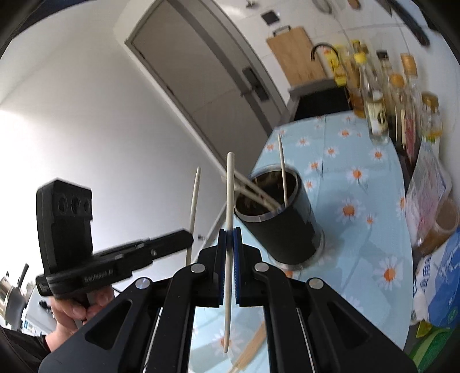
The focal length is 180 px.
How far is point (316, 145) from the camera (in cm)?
50.2
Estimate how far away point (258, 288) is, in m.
0.070
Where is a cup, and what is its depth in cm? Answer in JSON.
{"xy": [289, 233], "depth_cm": 22.2}
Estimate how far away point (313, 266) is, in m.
0.267
